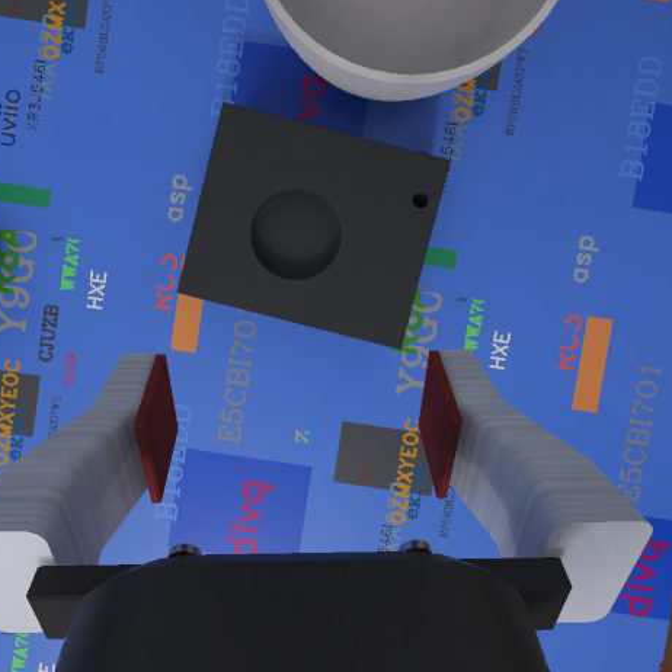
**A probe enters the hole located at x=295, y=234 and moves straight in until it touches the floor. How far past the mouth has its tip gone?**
0.009 m.

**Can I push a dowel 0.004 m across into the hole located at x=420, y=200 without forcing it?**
Yes.

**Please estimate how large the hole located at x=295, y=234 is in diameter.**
0.042 m.

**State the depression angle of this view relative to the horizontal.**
85 deg.

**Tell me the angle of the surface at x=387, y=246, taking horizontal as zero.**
0 deg.

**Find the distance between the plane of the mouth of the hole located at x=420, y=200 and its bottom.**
0.015 m.

